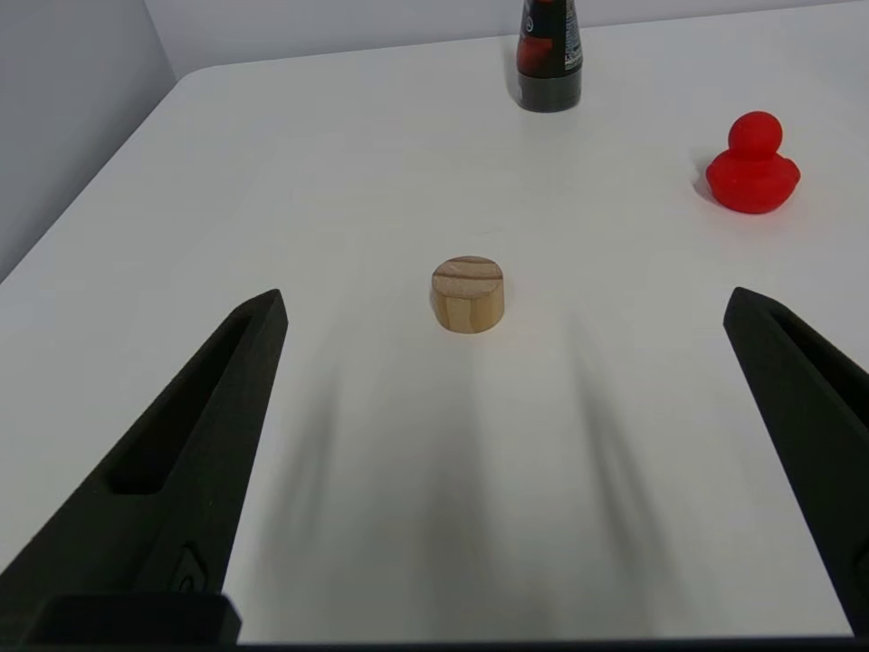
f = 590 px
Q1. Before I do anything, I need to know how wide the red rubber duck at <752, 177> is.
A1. Something like 0.038 m.

